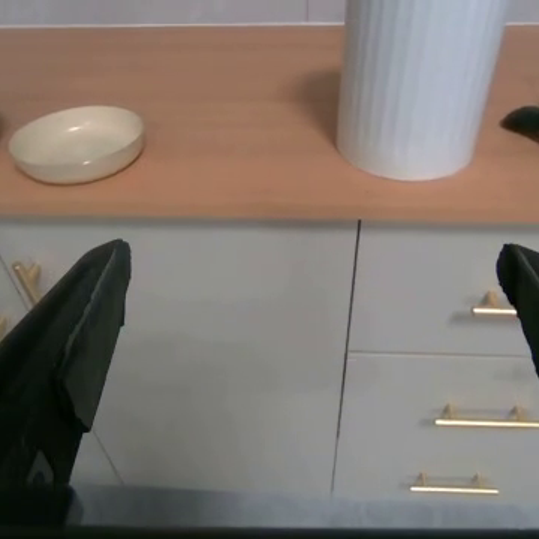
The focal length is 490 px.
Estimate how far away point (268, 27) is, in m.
0.834
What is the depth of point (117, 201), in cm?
43.0
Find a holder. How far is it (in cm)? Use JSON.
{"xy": [419, 83], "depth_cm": 39.1}
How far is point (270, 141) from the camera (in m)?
0.509
